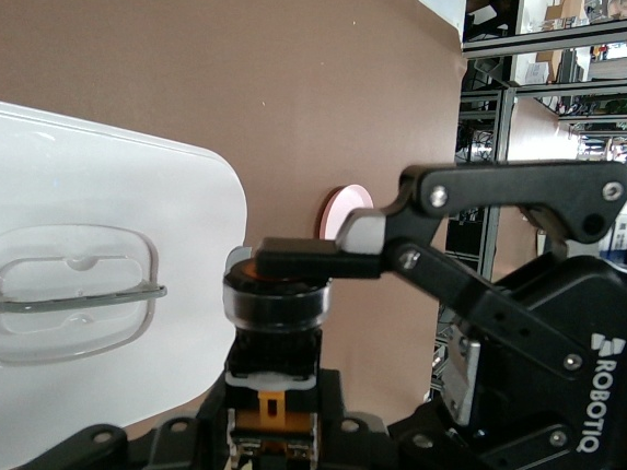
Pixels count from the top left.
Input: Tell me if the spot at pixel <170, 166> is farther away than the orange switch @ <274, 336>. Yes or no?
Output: Yes
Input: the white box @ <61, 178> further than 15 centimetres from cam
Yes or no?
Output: Yes
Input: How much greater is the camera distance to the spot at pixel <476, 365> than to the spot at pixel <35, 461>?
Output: The spot at pixel <476, 365> is 2.3 centimetres farther back.
